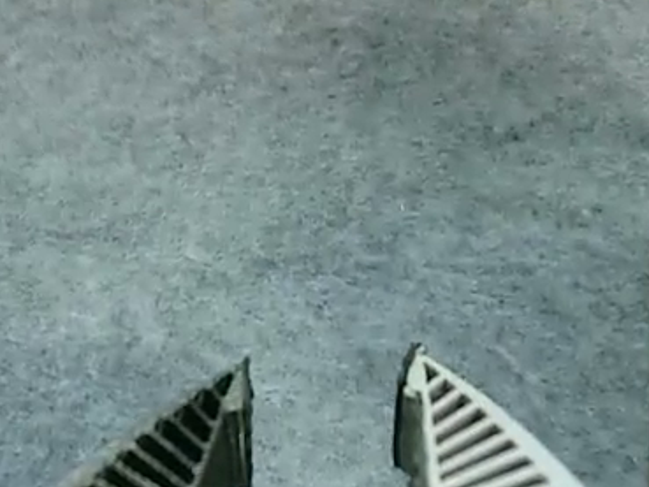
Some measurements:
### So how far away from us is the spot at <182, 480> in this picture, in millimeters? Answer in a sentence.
The picture puts the spot at <182, 480> at a depth of 104 mm.

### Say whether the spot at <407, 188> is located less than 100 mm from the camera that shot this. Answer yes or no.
No

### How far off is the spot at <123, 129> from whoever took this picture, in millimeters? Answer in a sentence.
Along the camera's viewing axis, the spot at <123, 129> is 281 mm out.

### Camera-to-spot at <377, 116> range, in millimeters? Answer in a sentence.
Measured from the camera, the spot at <377, 116> is 278 mm away.

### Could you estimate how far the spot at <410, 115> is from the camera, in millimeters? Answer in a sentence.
Relative to the camera, the spot at <410, 115> sits at a depth of 278 mm.

